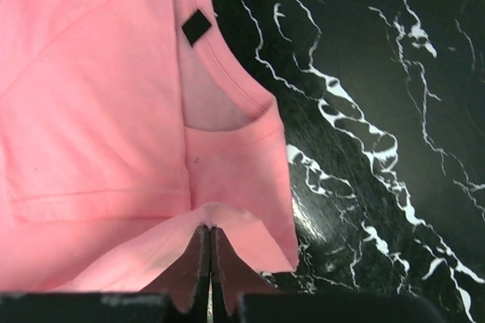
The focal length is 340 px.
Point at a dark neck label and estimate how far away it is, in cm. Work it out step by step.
Position in the image: (197, 28)
Edge pixels: (186, 36), (205, 16)
Span in pixels = √((205 − 186)² + (36 − 16)²) = 28 px
Real span ≈ 2.0 cm
Distance from the camera = focal length × real span ÷ span in pixels = 340 × 2.0 ÷ 28 = 24.3 cm
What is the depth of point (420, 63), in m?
0.245
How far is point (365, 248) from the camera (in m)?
0.281
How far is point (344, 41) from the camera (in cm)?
24.6
